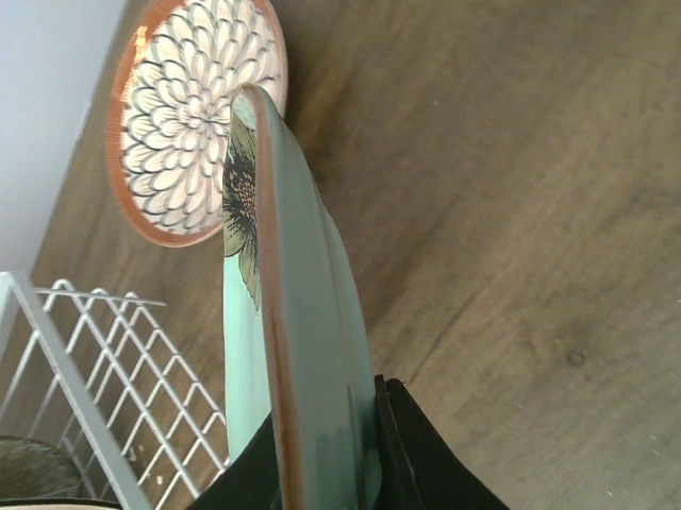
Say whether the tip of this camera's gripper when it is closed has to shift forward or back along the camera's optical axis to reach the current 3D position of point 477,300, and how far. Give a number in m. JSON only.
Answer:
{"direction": "forward", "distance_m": 0.130}

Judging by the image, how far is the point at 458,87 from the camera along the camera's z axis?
0.234 meters

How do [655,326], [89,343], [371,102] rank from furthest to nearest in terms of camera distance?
[89,343]
[371,102]
[655,326]

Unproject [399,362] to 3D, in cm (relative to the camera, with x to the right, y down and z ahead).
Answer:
(3.7, 6.5, 24.9)

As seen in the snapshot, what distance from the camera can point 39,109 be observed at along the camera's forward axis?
1.524 feet

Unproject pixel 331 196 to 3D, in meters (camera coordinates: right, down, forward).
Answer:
(-0.005, -0.040, 0.279)

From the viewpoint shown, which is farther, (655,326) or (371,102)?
(371,102)

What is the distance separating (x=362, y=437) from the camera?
0.070 meters

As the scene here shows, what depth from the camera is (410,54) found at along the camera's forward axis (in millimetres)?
250

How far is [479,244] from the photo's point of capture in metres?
0.225

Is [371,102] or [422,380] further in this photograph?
[371,102]

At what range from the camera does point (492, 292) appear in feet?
0.726

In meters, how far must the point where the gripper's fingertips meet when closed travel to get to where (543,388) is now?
0.153

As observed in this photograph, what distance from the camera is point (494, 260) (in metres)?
0.221

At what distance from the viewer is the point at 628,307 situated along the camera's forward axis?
188mm

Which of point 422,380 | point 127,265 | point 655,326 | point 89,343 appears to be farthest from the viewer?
point 89,343

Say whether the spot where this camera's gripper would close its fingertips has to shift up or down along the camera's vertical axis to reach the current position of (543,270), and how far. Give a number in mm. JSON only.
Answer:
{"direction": "up", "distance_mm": 27}

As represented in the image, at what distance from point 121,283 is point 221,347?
6.12 inches

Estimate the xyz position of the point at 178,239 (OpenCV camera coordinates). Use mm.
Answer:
(-120, -12, 311)

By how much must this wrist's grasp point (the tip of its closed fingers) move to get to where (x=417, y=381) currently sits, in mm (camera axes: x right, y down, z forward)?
(45, 40, 147)

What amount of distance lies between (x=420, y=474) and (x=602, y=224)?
0.608 feet

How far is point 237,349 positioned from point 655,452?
19.7 cm

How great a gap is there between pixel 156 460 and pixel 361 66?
0.375 meters

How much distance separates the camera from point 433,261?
239 millimetres

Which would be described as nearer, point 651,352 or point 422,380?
point 651,352

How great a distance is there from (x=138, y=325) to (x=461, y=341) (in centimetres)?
30.7

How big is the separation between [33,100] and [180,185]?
0.841ft
